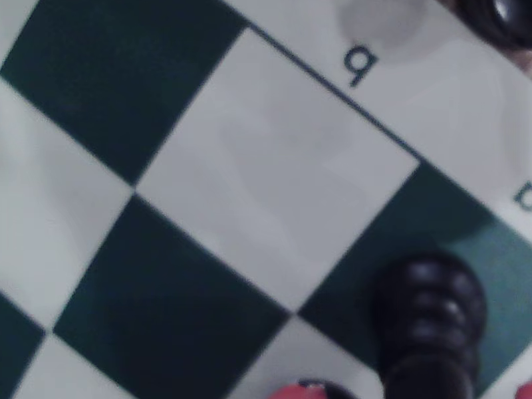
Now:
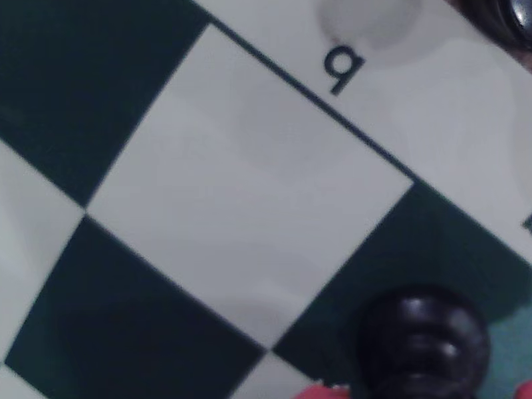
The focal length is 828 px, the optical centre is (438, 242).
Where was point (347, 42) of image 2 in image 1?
[363, 43]
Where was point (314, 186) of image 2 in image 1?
[335, 166]
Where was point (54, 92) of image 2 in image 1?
[109, 85]
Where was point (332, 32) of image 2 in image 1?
[351, 35]
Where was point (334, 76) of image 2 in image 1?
[352, 71]
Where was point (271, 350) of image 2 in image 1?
[296, 314]
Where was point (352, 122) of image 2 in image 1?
[367, 110]
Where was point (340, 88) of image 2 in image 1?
[357, 82]
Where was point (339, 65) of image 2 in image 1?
[357, 62]
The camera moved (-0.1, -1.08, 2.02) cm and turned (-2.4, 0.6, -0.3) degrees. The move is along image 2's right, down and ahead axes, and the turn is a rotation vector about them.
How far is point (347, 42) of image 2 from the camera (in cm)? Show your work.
Same point in image 1: (363, 43)
Lens distortion: too large to triangulate
Depth by eye ≈ 11.1 cm
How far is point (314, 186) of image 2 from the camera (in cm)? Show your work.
Same point in image 1: (335, 166)
Lens distortion: small
Without the rotation = (335, 166) rotated by (2.4, -0.6, 0.3) degrees = (326, 130)
Parallax in y = 130 - 186 = -56 px
Pixels from centre = 130 - 242 = -112 px
Depth = (focal length * move down - pixels from centre * move ahead) / parallax = (828 * (-1.08) - (-112) * 2.02) / (-56) = (-894.24 - (-226.24)) / (-56) = -668 / (-56) = 11.9 cm
